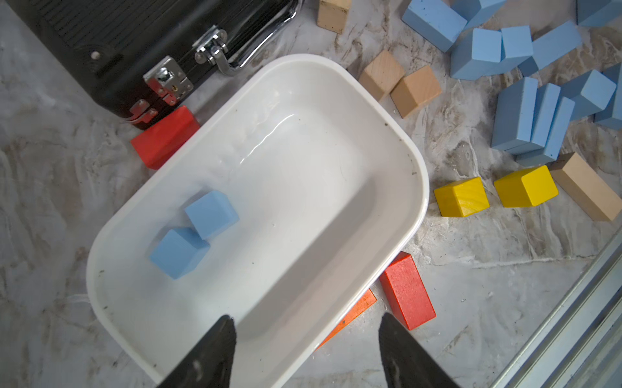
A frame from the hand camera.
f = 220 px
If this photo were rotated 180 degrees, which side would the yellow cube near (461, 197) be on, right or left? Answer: left
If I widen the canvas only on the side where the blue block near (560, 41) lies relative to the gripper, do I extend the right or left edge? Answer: right
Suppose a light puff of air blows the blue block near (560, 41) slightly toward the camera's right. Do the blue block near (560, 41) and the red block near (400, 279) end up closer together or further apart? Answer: further apart
